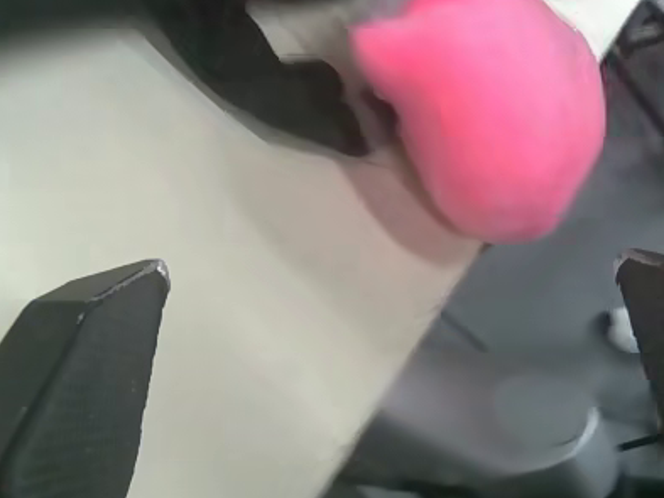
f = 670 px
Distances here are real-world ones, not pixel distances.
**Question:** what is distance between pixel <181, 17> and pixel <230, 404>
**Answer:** 10.2 cm

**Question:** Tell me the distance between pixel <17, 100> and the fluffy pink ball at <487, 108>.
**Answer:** 11.9 cm

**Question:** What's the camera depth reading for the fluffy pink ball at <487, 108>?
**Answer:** 18.5 cm

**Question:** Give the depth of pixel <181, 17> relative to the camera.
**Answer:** 17.6 cm

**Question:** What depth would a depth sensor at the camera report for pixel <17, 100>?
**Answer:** 14.4 cm

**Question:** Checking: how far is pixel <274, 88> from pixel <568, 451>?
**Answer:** 33.3 cm

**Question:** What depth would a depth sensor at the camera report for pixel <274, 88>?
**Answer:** 18.7 cm

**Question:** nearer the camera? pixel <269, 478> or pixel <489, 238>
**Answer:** Pixel <269, 478>

